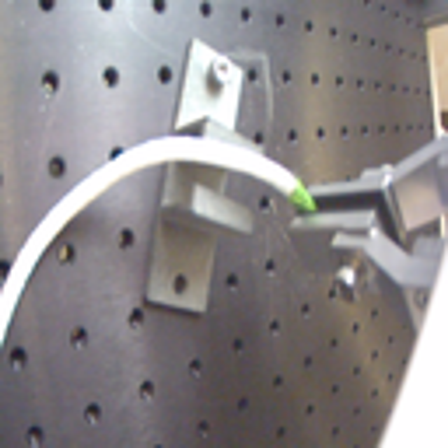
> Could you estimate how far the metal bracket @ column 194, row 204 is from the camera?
130 mm
